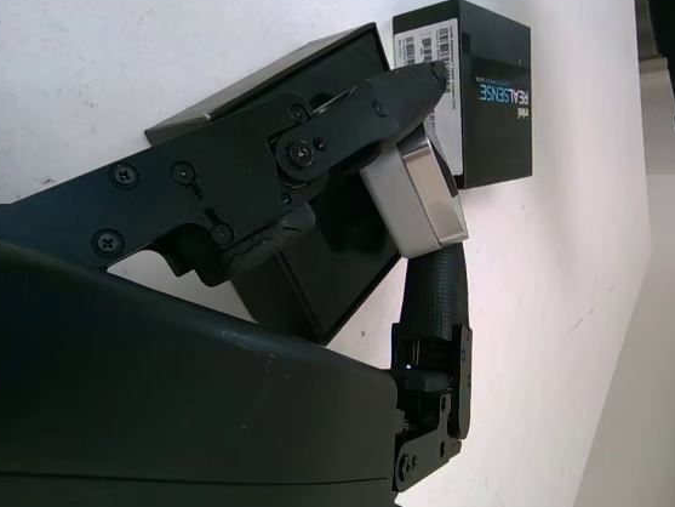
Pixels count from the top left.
Work out how far the spot at pixel column 232, row 496 is from the camera's viewpoint.
The camera is 66 millimetres from the spot at pixel column 232, row 496.
closer to camera: the spot at pixel column 245, row 100 or the spot at pixel column 498, row 393?
Looks like the spot at pixel column 245, row 100.
What's the depth of the spot at pixel column 532, row 285 in this frame?
Roughly 404 millimetres from the viewpoint.
Which has the larger depth value, the spot at pixel column 434, row 416 or the spot at pixel column 198, row 107?
It's the spot at pixel column 198, row 107.
Estimate depth: the spot at pixel column 96, row 255.
Maybe 69 millimetres.
Can you estimate how far the spot at pixel column 245, row 100 is from the spot at pixel column 434, row 416?
That's roughly 101 millimetres.
